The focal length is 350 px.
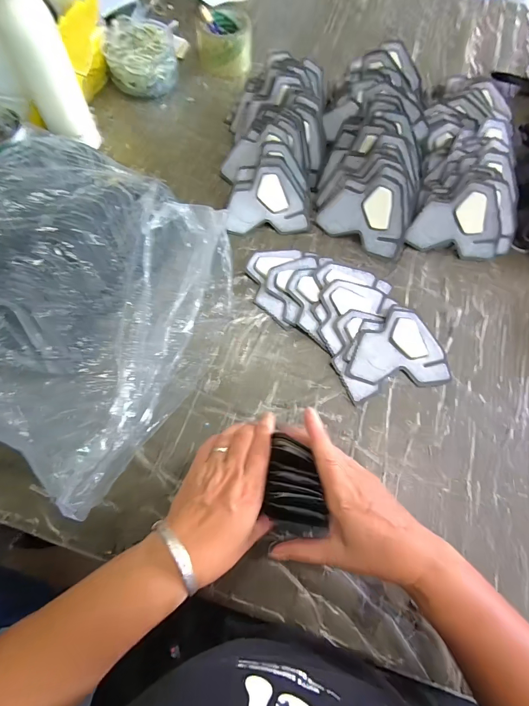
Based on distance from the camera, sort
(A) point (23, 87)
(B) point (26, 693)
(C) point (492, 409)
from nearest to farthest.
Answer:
1. (B) point (26, 693)
2. (C) point (492, 409)
3. (A) point (23, 87)

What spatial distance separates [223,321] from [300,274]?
12.4cm

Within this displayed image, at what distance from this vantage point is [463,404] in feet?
1.422

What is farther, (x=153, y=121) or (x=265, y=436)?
(x=153, y=121)

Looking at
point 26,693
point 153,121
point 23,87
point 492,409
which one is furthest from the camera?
point 153,121

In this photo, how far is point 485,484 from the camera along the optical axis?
400 millimetres

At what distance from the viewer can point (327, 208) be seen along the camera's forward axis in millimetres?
518

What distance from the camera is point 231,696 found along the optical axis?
201 millimetres

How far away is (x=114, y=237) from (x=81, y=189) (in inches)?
3.43

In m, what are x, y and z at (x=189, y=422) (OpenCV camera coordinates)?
(-0.089, 0.083, 0.415)

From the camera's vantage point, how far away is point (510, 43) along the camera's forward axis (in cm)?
66.7

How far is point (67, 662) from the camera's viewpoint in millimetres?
243

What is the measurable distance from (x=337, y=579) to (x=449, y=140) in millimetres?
590

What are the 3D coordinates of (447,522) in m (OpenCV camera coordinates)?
(0.201, 0.187, 0.385)

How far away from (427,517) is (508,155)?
19.43 inches

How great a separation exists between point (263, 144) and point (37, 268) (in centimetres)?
34.8

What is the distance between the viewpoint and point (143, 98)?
0.633 meters

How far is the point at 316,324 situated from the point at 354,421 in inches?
5.25

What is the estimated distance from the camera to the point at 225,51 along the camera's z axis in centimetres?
61.0

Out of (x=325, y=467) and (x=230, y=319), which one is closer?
(x=325, y=467)

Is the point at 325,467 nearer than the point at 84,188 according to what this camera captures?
Yes

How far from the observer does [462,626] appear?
0.264 metres

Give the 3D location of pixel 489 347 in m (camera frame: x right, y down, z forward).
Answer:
(0.296, -0.007, 0.462)
